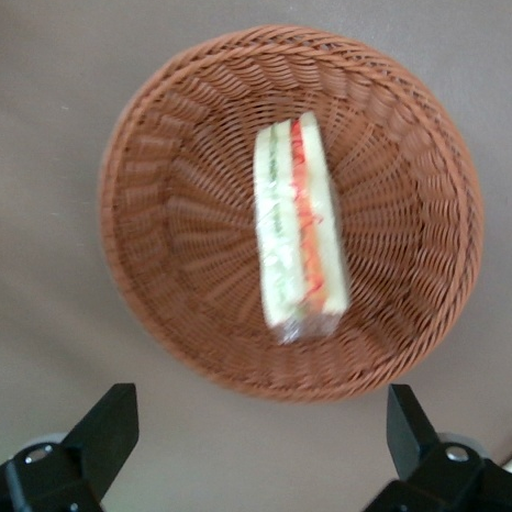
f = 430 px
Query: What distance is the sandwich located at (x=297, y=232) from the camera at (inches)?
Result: About 10.7 in.
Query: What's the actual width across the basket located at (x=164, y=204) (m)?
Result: About 0.287 m.
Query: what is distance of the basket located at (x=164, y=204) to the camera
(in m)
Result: About 0.369 m.
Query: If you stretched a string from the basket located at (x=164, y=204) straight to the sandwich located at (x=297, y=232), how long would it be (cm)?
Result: About 15.3 cm.
